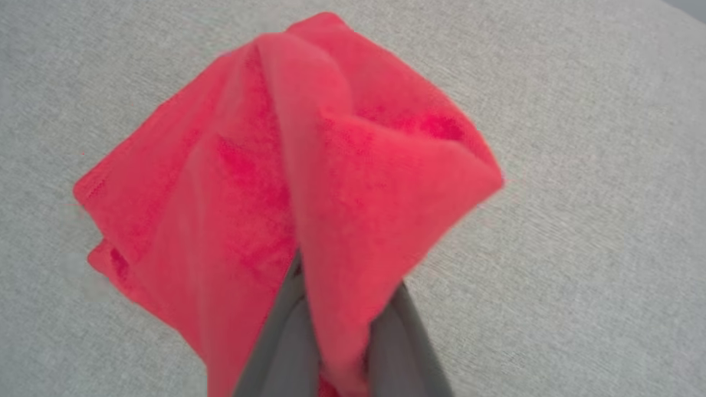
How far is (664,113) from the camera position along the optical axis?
25.9 cm

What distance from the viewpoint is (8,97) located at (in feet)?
0.71

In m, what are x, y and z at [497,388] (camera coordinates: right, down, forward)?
(0.080, 0.105, 0.216)

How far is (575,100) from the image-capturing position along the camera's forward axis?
252mm

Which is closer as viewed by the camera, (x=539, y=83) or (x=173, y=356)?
(x=173, y=356)

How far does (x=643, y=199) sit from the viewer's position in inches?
9.64

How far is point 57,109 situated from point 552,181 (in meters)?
0.31

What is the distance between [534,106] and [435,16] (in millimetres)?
89

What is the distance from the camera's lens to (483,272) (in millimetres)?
225

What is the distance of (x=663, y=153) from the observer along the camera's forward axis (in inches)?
9.97

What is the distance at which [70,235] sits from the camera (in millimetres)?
209

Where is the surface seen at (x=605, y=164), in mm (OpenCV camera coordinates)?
(160, -22, 246)

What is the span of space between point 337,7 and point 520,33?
0.12 meters

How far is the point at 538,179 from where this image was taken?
0.24 m

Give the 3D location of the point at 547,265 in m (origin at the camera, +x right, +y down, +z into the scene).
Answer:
(0.114, 0.039, 0.229)

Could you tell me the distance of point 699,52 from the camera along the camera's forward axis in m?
0.28

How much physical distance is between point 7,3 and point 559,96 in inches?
14.82

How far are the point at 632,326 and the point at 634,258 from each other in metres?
0.04

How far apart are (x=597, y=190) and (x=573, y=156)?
1.00 inches
